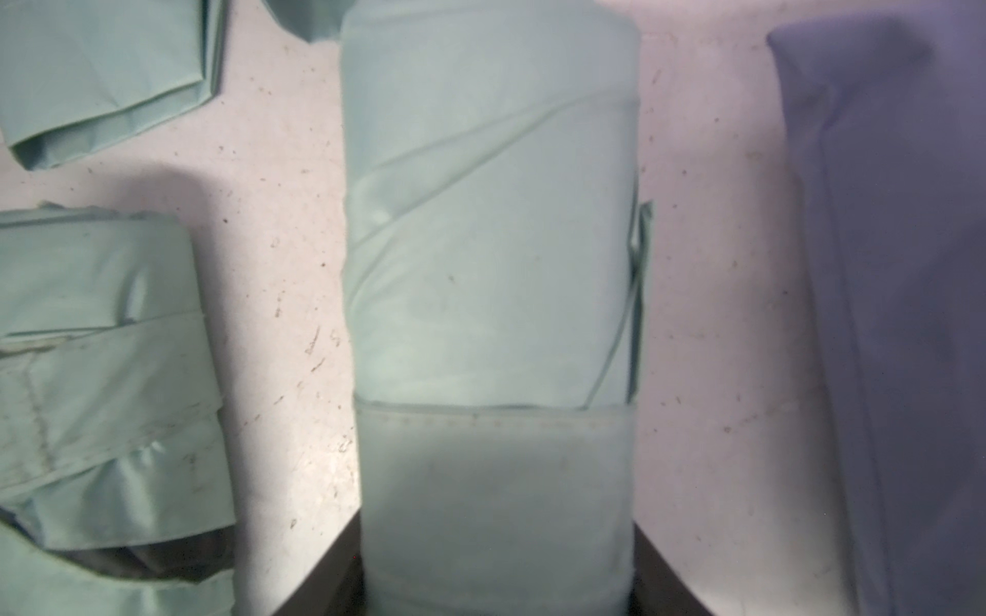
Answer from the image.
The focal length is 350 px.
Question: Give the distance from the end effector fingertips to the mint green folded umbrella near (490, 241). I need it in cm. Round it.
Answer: Around 7 centimeters.

